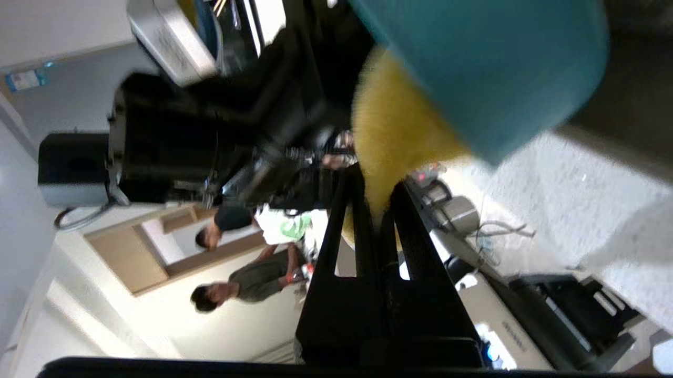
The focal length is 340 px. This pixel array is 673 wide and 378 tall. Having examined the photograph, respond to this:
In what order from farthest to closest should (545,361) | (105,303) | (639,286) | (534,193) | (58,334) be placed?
(105,303)
(58,334)
(545,361)
(534,193)
(639,286)

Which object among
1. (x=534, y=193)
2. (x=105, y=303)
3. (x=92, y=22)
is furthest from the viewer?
(x=105, y=303)

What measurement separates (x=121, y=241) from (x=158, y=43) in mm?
3669

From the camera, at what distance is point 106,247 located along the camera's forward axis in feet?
10.83

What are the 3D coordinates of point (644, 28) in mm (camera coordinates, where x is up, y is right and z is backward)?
(170, 314, -344)

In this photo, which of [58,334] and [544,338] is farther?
[58,334]

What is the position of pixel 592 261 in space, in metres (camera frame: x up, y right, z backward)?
(-0.053, 0.197, -0.260)

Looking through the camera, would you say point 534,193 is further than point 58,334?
No

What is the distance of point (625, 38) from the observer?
355 millimetres

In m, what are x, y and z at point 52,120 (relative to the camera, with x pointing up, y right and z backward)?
(0.311, -1.223, -1.427)

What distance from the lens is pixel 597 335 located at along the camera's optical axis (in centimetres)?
67.1

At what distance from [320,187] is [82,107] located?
4.852 feet

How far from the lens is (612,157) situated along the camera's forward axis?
219mm

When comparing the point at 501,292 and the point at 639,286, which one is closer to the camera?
the point at 639,286

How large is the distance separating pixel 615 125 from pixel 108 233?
3883mm

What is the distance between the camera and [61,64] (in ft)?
4.59

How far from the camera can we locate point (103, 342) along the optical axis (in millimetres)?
3236

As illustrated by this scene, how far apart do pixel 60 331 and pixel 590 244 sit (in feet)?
12.12

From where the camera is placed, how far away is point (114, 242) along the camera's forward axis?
3.31m

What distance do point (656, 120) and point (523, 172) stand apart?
0.09m

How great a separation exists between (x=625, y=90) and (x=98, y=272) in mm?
4031

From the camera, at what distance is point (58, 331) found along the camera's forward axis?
2.75 meters

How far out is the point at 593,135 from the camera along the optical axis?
24.0cm
